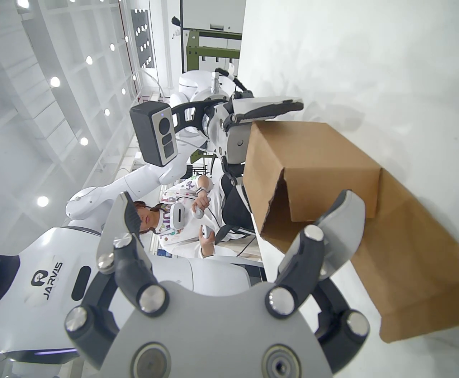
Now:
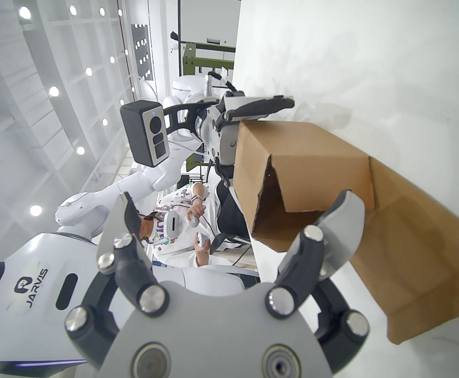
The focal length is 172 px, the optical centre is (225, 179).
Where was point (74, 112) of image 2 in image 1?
[76, 102]
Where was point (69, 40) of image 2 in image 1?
[69, 28]
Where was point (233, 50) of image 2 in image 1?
[238, 37]
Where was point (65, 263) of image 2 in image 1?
[79, 256]
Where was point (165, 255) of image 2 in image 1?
[172, 245]
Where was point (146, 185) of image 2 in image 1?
[152, 179]
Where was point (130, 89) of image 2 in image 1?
[131, 77]
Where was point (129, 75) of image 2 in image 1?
[130, 63]
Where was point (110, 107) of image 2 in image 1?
[112, 97]
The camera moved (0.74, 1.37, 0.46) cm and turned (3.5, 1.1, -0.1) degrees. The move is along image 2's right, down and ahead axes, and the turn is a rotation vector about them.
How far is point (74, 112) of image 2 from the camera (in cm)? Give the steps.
Match in image 1: (76, 102)
Lens distortion: too large to triangulate
Depth ~ 433.1 cm
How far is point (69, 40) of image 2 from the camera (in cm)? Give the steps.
Match in image 1: (69, 28)
Lens distortion: too large to triangulate
Depth ~ 390.0 cm
